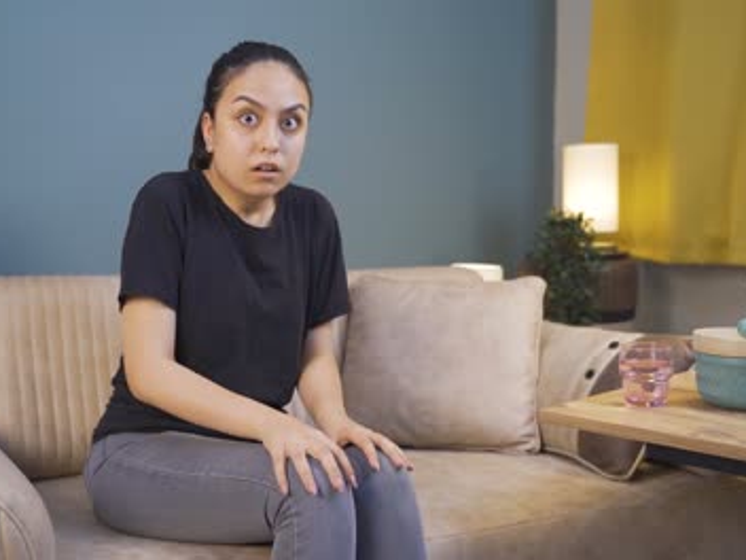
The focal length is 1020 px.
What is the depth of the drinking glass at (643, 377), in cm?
153.7
